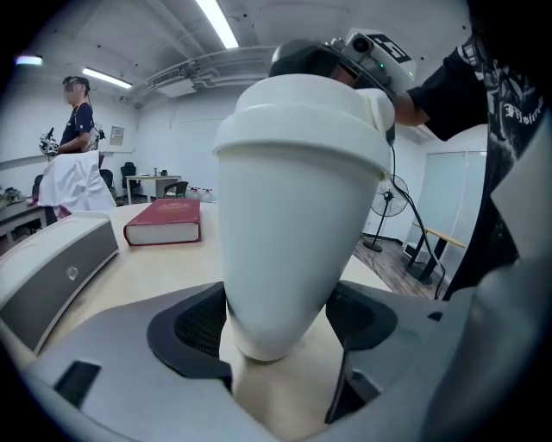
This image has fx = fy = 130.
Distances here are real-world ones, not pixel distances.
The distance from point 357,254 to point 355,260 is 2.52 m.
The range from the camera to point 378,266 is 2.01 m.
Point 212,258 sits 0.24 m from the camera.
